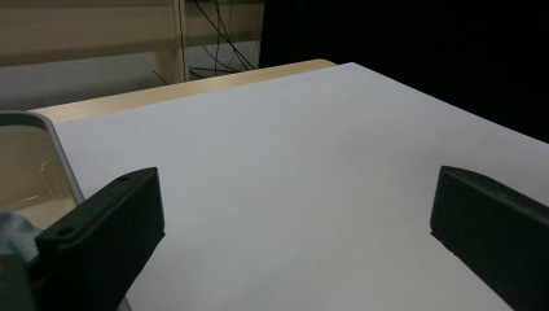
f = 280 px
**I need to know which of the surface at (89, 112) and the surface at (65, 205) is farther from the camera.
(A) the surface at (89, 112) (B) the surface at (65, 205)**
(A)

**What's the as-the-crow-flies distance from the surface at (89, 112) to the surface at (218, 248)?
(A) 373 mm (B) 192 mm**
(A)

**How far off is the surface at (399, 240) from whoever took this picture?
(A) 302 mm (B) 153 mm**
(A)

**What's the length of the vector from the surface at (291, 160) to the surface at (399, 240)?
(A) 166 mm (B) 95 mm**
(A)

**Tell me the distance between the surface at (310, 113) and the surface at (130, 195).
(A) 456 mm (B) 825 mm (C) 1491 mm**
(A)

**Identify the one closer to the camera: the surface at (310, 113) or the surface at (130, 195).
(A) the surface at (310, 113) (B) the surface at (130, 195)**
(B)

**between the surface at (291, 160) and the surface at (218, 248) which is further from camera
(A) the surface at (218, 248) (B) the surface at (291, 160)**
(B)

